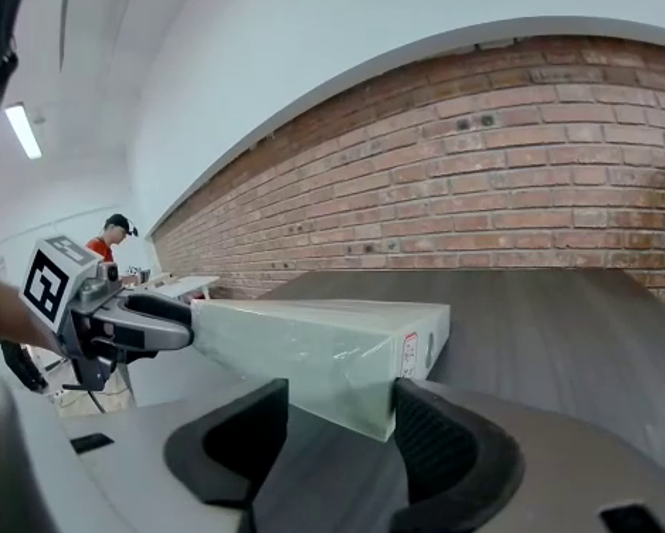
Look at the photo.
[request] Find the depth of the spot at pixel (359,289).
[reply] Roughly 0.69 metres
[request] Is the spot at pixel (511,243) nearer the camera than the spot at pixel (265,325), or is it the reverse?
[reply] The spot at pixel (265,325)
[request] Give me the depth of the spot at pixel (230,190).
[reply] Roughly 1.26 metres
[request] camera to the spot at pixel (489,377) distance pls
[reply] Roughly 0.24 metres
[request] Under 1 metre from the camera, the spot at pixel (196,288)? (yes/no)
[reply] No
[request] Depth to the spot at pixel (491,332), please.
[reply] Roughly 0.33 metres
